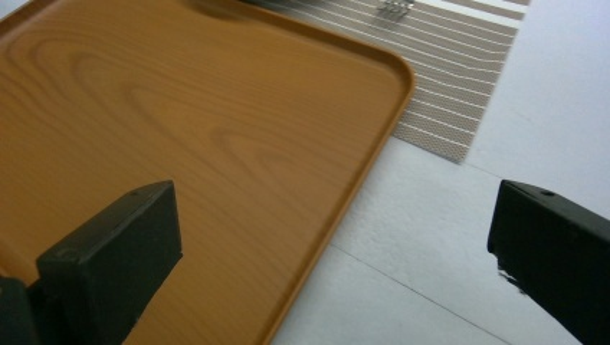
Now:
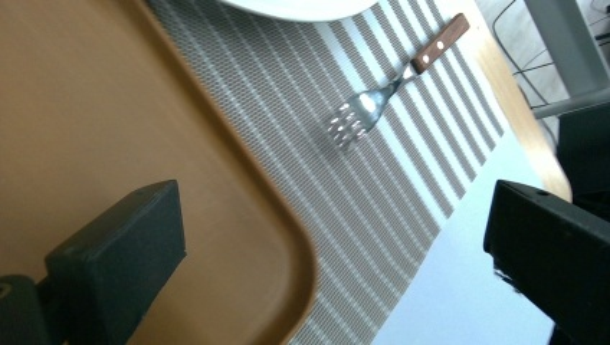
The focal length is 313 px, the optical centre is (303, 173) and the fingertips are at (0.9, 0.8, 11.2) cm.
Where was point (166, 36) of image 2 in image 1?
[275, 13]
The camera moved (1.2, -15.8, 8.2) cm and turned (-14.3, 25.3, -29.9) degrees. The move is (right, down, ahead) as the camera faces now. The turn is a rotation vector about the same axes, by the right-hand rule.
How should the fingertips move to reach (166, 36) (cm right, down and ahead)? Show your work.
Match in image 1: (275, 13)
Lens distortion: small
Without the rotation = (275, 13) rotated by (14.3, -25.3, 29.9) degrees = (246, -152)
Shift in y = -152 - 36 = -188 px
Pixels from centre = -152 - 173 = -325 px
Depth = (focal length × move down - pixels from centre × move ahead) / shift = (313 × (-15.8) - (-325) × 8.2) / (-188) = (-4945.4 - (-2665)) / (-188) = -2280.4 / (-188) = 12.1 cm
Right of the camera = (x - centre x) × depth / focal length = (166 - 303) × 12.1 / 313 = -5.3 cm
Down from the camera = (y - centre y) × depth / focal length = (36 - 173) × 12.1 / 313 = -5.3 cm
From the fingertips = (right, down, depth) - fingertips = (-5.3, -5.3, 12.1) - (0.9, 0.8, 11.2) = (-6.2, -6.1, 0.9) cm
Between the fingers? no
